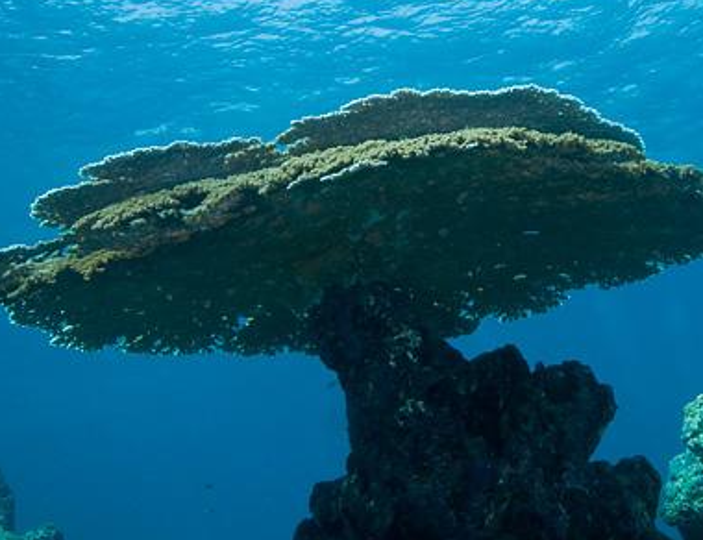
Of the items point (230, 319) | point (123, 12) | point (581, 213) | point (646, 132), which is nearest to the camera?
point (581, 213)

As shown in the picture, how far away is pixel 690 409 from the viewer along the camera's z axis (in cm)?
1040

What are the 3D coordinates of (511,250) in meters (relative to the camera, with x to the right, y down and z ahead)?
(1.75, -0.21, 7.10)

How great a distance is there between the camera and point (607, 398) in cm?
596

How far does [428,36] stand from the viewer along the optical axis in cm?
2632

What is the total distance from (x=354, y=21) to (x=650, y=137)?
23.2 meters

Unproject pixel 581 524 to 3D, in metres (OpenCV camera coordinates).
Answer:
(1.81, 1.98, 5.07)

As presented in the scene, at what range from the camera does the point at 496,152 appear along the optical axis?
5207 mm

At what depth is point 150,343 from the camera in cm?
823

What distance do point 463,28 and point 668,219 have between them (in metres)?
21.6

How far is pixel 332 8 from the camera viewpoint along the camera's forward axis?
24.3 m

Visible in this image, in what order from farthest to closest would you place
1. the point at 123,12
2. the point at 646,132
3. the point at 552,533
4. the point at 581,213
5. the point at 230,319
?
1. the point at 646,132
2. the point at 123,12
3. the point at 230,319
4. the point at 581,213
5. the point at 552,533

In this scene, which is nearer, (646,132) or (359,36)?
(359,36)

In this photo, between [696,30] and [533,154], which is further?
[696,30]

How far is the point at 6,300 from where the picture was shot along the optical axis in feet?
21.6

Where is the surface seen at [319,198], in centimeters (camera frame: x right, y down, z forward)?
(-21, -58, 568)

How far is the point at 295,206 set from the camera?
19.0 feet

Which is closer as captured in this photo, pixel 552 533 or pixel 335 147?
pixel 552 533

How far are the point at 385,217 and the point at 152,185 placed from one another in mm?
2496

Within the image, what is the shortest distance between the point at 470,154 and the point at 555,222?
5.68ft

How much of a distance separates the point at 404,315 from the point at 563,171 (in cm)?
206

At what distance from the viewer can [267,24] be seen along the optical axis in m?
25.3

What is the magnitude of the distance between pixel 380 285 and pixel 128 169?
2.74 meters
